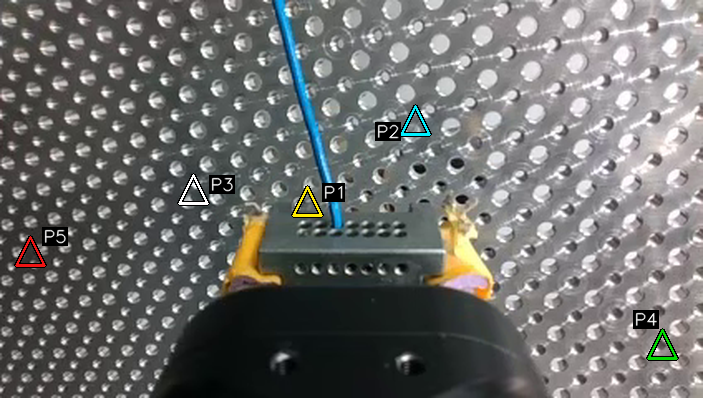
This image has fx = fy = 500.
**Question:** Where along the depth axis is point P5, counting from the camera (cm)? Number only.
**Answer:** 34.1

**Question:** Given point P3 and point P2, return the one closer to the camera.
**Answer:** point P2

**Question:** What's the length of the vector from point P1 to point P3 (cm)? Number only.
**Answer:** 7.1

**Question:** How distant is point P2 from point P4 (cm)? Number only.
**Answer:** 17.6

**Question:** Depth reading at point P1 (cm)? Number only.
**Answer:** 28.3

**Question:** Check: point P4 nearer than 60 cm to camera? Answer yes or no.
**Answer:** Yes.

